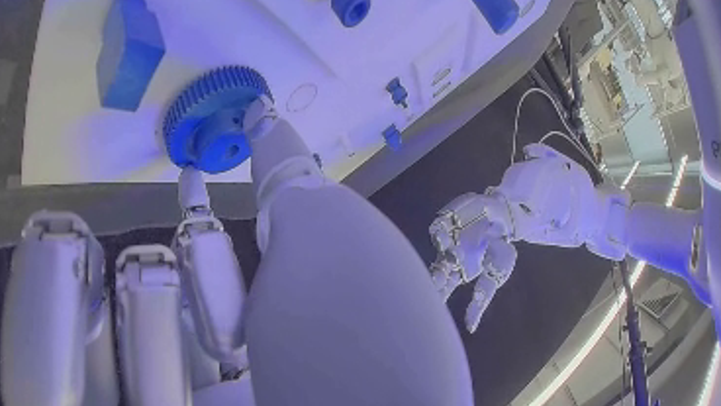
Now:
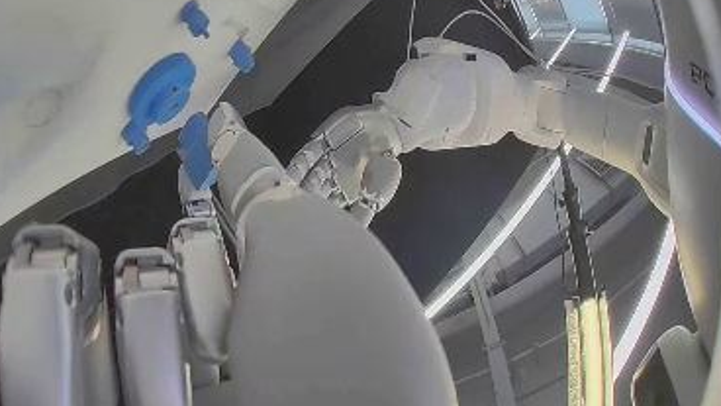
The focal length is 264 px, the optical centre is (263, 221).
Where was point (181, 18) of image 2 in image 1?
[387, 89]
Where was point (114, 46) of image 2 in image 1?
[357, 81]
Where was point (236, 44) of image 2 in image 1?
[390, 126]
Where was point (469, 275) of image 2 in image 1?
out of view
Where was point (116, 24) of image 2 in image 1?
[371, 66]
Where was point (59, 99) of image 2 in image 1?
[312, 96]
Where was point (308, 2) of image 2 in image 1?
[436, 112]
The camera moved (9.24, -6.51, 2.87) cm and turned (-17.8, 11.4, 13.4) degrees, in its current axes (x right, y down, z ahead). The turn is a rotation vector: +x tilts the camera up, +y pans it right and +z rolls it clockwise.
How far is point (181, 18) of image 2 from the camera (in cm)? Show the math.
Same point in image 1: (387, 89)
Lens distortion: too large to triangulate
Estimated depth ≈ 15.0 cm
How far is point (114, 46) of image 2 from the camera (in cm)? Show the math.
Same point in image 1: (357, 81)
Lens distortion: too large to triangulate
Estimated depth ≈ 12.1 cm
